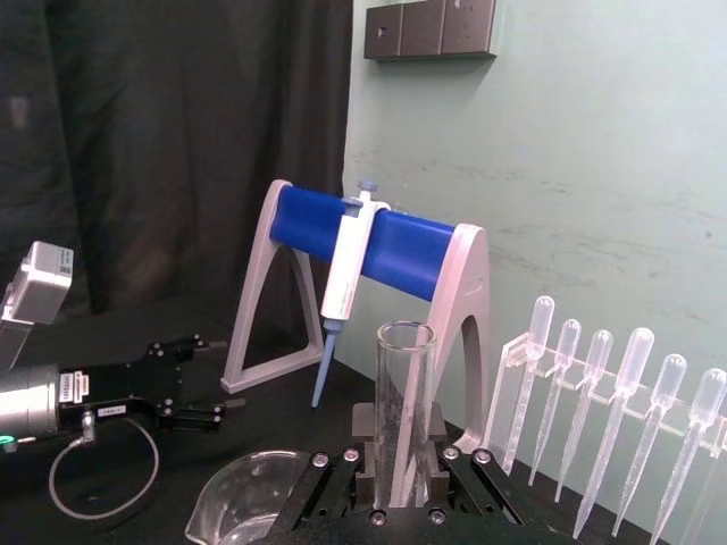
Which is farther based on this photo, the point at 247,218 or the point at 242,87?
the point at 247,218

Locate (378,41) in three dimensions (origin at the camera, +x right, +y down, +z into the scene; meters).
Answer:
(0.030, -0.430, 0.823)

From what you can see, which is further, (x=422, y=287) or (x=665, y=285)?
(x=665, y=285)

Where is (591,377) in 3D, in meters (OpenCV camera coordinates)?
(0.170, 0.077, 0.330)

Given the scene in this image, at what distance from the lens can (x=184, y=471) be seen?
0.46 metres

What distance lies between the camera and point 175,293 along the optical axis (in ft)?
2.88

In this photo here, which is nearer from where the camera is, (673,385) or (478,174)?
(673,385)

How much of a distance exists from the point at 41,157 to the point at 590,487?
78.5 centimetres

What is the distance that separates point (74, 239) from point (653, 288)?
0.89 metres

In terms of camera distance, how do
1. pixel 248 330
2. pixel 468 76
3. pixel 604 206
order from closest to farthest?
1. pixel 248 330
2. pixel 604 206
3. pixel 468 76

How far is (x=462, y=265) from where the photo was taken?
0.37 m

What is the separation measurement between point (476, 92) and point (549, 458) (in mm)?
663

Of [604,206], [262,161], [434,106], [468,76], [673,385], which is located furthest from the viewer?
[262,161]

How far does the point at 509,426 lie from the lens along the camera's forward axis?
0.38 metres

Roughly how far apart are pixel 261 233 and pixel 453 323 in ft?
0.96

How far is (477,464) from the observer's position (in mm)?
131

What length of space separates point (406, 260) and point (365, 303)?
2.217 ft

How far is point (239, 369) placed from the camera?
60.7 cm

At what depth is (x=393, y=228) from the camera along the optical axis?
430 millimetres

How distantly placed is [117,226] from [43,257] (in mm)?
520

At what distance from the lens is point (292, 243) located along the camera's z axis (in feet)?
1.76

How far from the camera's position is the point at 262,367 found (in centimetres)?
64.8

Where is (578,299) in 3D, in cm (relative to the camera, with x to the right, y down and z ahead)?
(34.8, 4.2, 71.8)
